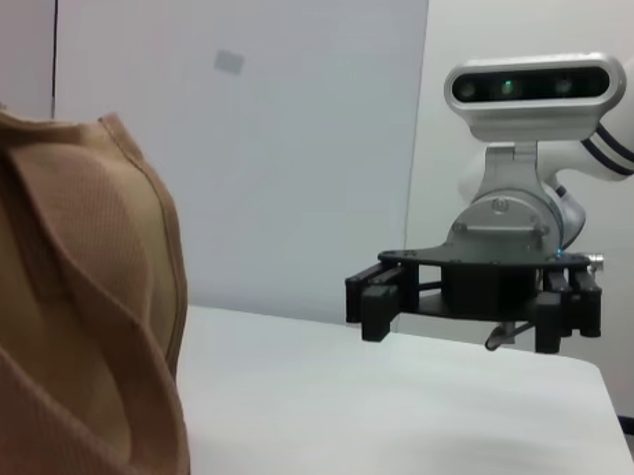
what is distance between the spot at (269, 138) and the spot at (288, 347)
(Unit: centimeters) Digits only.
25.2
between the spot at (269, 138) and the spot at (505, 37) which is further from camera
spot at (505, 37)
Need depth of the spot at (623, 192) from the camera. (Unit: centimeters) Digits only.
258.8
